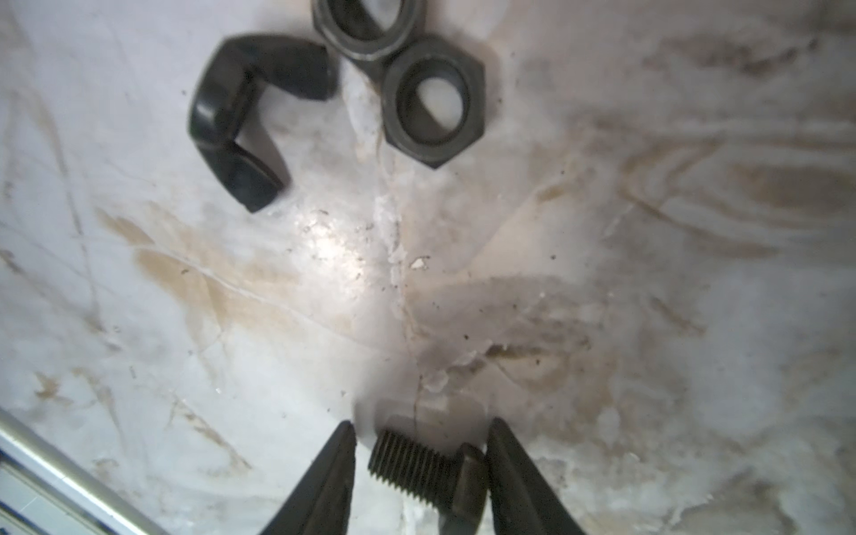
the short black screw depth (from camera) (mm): 89
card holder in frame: 0
